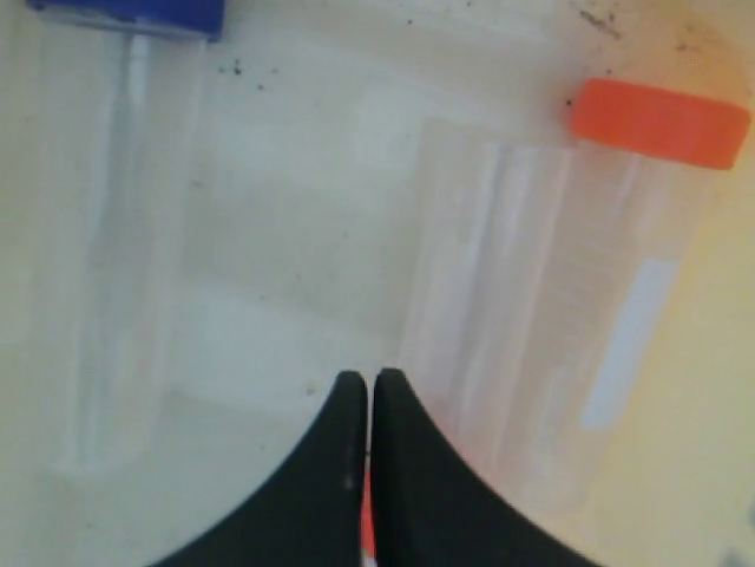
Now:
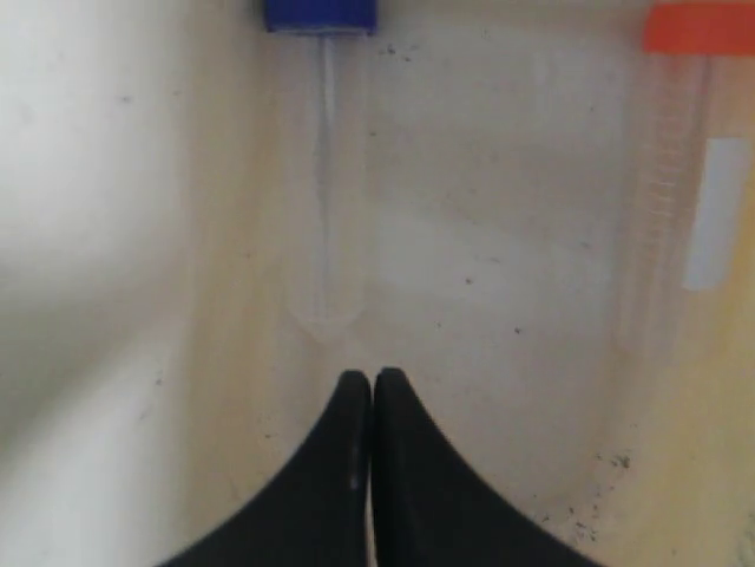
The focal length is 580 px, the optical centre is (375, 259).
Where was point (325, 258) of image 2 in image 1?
[106, 358]
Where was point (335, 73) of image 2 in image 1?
[146, 90]
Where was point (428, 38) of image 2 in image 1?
[295, 65]
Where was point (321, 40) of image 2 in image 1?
[128, 39]
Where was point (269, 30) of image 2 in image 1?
[37, 7]
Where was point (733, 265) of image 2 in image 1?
[638, 403]
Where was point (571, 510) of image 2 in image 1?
out of view
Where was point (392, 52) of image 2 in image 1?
[239, 75]
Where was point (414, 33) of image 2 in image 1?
[275, 55]
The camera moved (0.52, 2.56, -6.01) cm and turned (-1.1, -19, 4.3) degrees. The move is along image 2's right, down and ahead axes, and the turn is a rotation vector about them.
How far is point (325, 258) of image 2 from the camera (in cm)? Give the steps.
Match in image 1: (106, 358)
Lens distortion: small
Corrected for the turn = (106, 358) rotated by (1.1, 19, -4.3) degrees = (322, 350)
Parallax in y = 350 - 258 = 92 px
Pixels from centre = 350 - 259 = 91 px
Depth = (focal length * move down - pixels from centre * move ahead) / parallax = (580 * 2.56 - 91 * (-6.01)) / 92 = (1484.8 - (-546.91)) / 92 = 2031.71 / 92 = 22.1 cm
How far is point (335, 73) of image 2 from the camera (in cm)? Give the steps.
Match in image 1: (146, 90)
Lens distortion: small
Corrected for the turn = (146, 90) rotated by (1.1, 19, -4.3) degrees = (337, 100)
Parallax in y = 100 - 73 = 27 px
Pixels from centre = 100 - 259 = -159 px
Depth = (focal length * move down - pixels from centre * move ahead) / parallax = (580 * 2.56 - (-159) * (-6.01)) / 27 = (1484.8 - 955.59) / 27 = 529.21 / 27 = 19.6 cm
